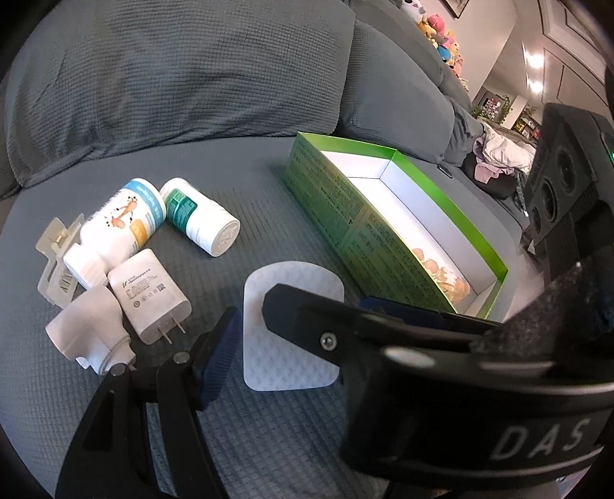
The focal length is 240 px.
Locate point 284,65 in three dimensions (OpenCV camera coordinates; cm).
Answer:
(-3.7, -30.2, 29.5)

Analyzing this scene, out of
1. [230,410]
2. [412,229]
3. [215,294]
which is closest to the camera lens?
[230,410]

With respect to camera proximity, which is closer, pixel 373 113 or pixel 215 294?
pixel 215 294

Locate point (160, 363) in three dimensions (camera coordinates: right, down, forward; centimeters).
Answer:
(-9.8, 7.5, 12.1)

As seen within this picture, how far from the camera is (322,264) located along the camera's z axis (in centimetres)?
22.4

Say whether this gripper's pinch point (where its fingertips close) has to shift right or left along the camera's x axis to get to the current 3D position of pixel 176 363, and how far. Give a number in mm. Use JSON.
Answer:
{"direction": "left", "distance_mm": 48}

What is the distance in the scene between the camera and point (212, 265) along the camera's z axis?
0.185 metres

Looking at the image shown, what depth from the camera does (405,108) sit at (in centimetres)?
53.8

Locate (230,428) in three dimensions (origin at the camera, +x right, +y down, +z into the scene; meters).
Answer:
(-0.048, 0.111, 0.109)

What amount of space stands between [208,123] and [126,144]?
13.4 centimetres

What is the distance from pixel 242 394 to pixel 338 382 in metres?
0.069

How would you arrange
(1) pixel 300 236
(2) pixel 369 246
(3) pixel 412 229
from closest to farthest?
(2) pixel 369 246, (1) pixel 300 236, (3) pixel 412 229

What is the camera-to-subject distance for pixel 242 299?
0.175 m

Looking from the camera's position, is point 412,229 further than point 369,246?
Yes

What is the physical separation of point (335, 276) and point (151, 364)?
0.455 ft

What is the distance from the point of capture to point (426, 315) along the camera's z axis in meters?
0.118

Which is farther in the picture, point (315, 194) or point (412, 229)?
point (412, 229)

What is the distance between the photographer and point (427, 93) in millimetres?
560

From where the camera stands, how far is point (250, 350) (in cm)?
12.8

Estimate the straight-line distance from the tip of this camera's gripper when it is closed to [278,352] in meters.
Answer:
0.032

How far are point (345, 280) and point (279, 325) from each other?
14.5 cm

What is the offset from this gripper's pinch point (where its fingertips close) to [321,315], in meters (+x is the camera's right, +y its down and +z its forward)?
(0.005, -0.015, -0.060)

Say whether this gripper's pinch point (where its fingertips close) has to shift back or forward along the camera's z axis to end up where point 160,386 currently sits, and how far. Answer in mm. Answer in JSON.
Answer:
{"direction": "back", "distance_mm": 74}

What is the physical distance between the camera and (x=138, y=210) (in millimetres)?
144

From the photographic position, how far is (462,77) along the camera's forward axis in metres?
0.988

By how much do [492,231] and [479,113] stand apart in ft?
4.848

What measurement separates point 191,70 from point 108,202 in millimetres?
225
